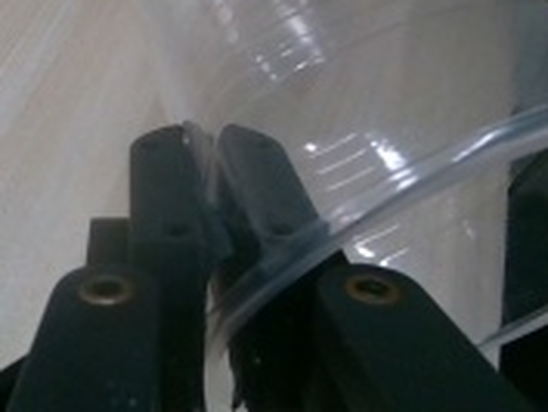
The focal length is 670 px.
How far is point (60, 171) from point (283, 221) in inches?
3.77

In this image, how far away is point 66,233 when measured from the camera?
0.156 meters

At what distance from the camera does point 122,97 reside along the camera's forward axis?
0.582 feet

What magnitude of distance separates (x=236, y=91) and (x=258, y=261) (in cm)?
2.7

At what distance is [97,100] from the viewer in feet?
0.571

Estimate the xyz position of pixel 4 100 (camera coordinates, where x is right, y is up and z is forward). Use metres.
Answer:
(-0.069, 0.027, 0.162)

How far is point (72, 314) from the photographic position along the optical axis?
0.066 meters

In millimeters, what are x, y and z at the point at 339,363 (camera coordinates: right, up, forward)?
(6, -15, 68)

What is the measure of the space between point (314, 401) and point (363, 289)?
14 mm

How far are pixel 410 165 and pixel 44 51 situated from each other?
12.5 centimetres

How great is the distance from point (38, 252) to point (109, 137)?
0.037m

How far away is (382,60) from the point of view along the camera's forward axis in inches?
3.49

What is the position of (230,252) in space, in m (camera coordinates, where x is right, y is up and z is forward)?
(-0.006, -0.006, 0.084)

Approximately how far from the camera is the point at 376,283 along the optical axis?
0.255 feet

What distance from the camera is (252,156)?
3.51 inches

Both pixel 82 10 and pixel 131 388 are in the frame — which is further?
pixel 82 10

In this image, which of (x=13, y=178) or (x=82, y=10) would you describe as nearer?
(x=13, y=178)

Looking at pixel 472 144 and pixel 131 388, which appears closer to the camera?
pixel 131 388

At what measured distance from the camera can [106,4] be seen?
18.9 centimetres

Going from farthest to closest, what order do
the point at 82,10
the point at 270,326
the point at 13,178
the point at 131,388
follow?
the point at 82,10, the point at 13,178, the point at 270,326, the point at 131,388

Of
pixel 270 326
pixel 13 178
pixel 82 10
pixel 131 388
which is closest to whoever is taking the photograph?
pixel 131 388

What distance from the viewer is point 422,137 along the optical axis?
0.084m

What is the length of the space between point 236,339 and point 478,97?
0.132ft
